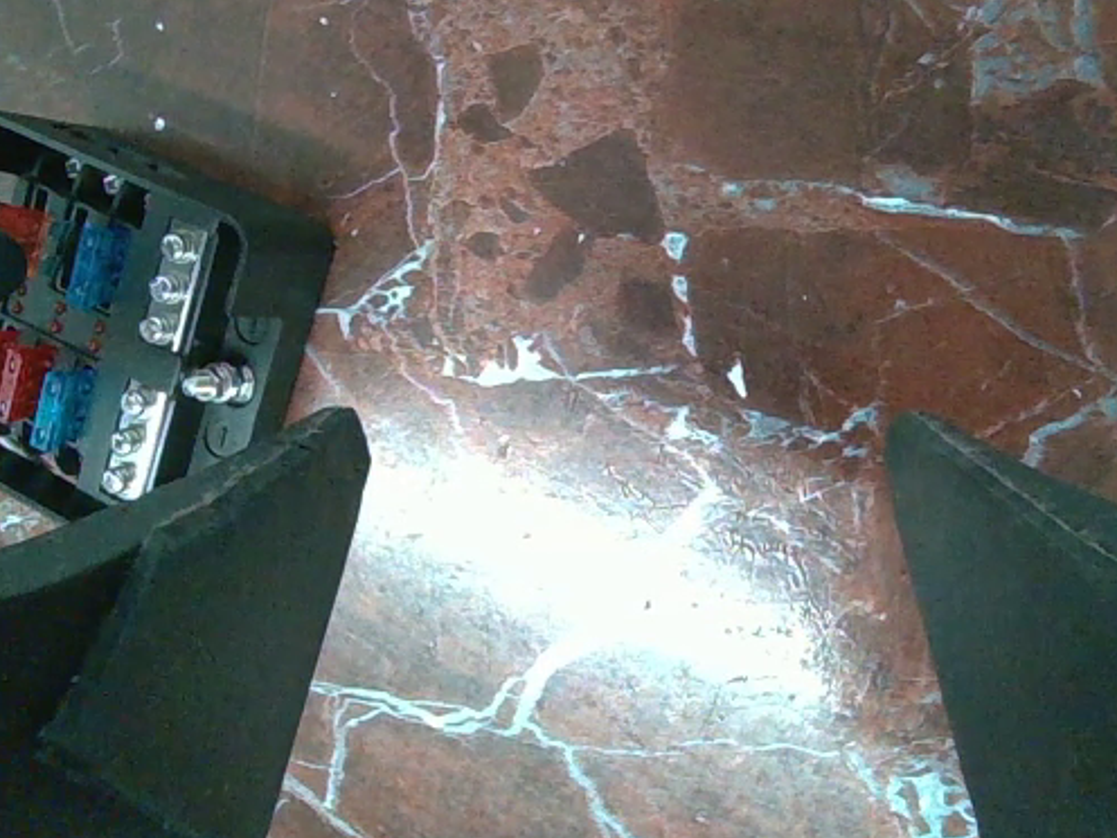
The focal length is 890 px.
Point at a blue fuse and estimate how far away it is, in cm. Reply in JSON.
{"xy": [66, 397], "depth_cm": 20.7}
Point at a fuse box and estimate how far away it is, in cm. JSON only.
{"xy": [140, 357], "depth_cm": 20.5}
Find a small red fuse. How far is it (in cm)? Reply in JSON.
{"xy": [25, 224], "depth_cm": 20.5}
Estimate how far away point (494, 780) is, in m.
0.22
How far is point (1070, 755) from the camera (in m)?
0.08
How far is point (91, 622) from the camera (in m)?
0.07
